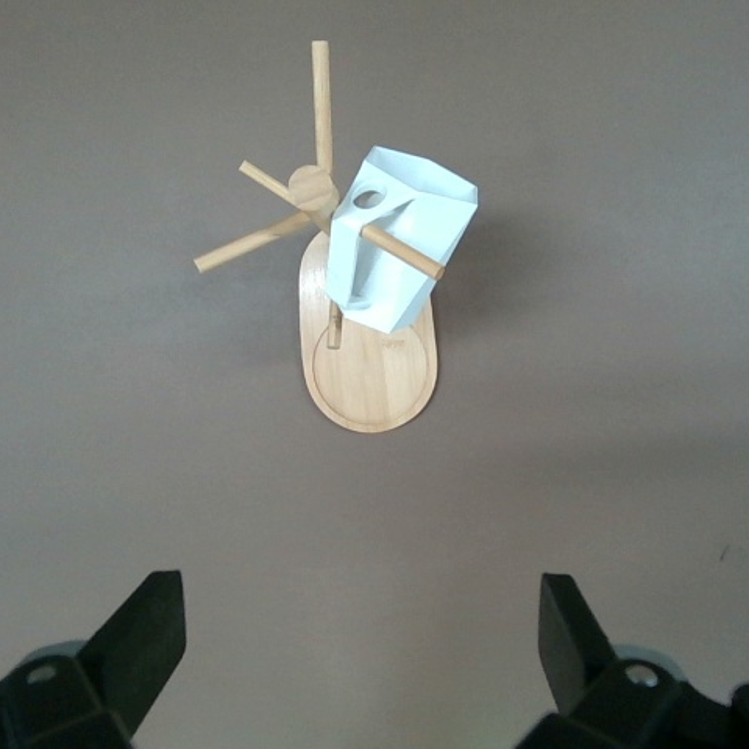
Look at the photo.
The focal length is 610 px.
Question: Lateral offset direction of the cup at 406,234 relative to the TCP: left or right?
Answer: right

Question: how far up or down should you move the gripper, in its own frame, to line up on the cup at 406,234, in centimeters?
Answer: up: 13cm

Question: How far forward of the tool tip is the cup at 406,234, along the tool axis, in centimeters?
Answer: 22cm

